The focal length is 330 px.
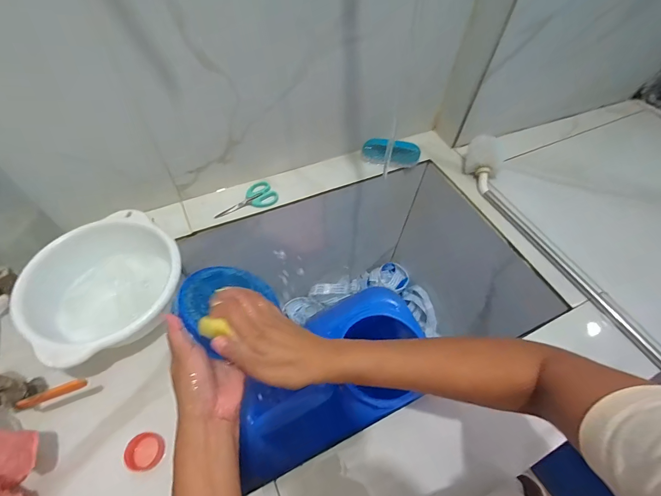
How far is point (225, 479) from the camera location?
0.290 meters

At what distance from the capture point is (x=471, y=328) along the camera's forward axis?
79.1 cm

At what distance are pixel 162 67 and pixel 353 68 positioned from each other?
30.5 cm

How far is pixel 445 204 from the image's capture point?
745mm

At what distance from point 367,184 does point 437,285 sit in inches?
13.39

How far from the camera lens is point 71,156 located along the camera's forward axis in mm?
530

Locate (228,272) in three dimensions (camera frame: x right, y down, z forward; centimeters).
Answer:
(-13.1, 3.2, 42.1)

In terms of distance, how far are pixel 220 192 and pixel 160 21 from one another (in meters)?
0.298

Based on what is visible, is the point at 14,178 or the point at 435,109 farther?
the point at 435,109

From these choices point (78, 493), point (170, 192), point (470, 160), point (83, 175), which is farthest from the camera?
point (470, 160)

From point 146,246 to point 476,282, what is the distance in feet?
2.140

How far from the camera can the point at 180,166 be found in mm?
577

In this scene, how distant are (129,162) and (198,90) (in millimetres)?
196

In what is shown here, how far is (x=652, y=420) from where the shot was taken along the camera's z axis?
19.2cm

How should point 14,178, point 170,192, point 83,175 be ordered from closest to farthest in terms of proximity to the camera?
point 14,178
point 83,175
point 170,192

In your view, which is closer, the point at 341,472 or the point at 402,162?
the point at 341,472

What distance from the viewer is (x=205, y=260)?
0.657 meters

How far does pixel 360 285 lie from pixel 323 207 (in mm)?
352

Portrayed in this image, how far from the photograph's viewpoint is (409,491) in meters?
0.403

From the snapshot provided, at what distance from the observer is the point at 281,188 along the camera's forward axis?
66.0cm

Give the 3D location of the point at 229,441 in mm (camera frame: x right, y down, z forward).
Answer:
(-94, 180, 306)

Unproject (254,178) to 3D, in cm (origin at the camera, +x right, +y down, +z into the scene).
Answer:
(-15.2, -13.9, 65.8)

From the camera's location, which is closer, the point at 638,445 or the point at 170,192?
the point at 638,445
